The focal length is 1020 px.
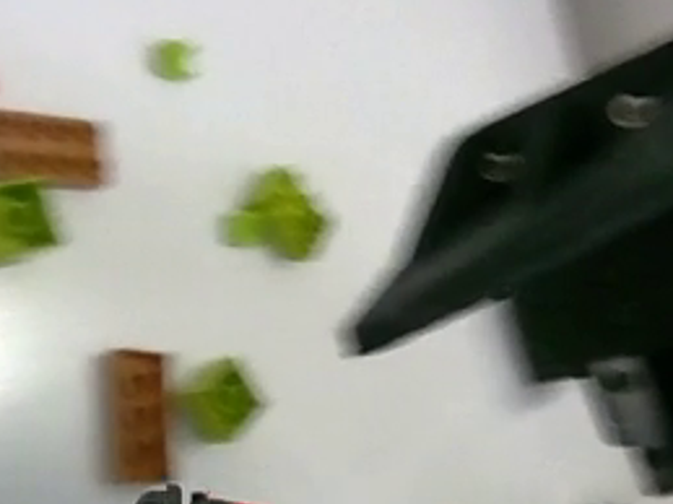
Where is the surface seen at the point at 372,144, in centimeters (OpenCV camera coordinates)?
(2.2, -6.8, 68.6)

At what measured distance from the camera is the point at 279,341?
0.569 meters

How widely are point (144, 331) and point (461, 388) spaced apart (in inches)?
10.96

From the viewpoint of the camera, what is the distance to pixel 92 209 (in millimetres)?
488

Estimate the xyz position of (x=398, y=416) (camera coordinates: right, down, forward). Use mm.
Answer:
(38, 104, 638)

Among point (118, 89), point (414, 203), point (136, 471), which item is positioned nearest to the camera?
point (136, 471)

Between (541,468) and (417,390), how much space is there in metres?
0.157

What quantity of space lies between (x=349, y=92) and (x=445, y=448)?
23.9 cm

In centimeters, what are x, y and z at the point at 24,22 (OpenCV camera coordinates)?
(-14.7, -10.7, 48.5)

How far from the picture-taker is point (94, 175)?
1.583ft

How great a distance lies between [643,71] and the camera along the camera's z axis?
212mm

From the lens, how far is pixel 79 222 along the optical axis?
0.481m

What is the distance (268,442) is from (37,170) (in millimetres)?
191

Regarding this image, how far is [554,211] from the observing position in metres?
0.182

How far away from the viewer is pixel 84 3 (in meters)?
0.517

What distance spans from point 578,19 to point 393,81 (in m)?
0.350

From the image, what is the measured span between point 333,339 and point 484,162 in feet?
1.266

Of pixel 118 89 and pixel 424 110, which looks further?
pixel 424 110

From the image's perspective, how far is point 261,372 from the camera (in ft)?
1.810

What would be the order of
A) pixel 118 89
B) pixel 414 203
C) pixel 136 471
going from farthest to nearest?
pixel 414 203
pixel 118 89
pixel 136 471

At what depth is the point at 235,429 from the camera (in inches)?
19.58
